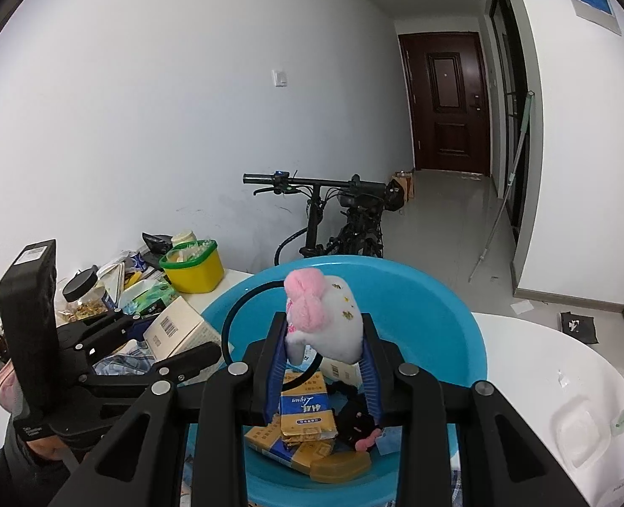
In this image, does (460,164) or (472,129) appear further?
(460,164)

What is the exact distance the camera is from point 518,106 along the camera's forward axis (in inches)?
55.79

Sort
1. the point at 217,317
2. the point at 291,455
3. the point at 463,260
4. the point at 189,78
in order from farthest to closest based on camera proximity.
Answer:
the point at 463,260 > the point at 189,78 > the point at 217,317 > the point at 291,455

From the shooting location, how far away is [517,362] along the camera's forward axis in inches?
10.02

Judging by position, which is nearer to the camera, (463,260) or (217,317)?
(217,317)

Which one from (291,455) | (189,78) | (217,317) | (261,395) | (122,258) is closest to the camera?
(261,395)

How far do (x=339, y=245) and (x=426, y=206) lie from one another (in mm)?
1813

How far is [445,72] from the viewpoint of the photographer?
2651mm

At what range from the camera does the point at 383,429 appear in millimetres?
215

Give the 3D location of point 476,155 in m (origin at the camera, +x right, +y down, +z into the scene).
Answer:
(2.404, -1.441, 3.058)

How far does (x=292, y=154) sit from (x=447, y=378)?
1288 mm

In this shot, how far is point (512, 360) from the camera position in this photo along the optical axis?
26.0 centimetres

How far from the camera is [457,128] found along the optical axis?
9.907 feet

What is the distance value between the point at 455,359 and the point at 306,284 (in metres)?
0.22

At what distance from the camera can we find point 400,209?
2628 mm

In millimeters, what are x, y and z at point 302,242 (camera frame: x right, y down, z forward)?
(-57, -62, 1494)

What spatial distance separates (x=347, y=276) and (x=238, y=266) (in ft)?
2.69

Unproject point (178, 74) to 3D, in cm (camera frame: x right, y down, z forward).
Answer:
(-48.3, -64.1, 67.3)

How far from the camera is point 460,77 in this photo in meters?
2.56

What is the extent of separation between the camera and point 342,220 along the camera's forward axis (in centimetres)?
191.0

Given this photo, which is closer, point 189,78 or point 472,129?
point 189,78

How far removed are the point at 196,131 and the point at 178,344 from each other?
0.90 metres

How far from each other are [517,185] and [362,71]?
67.93 inches
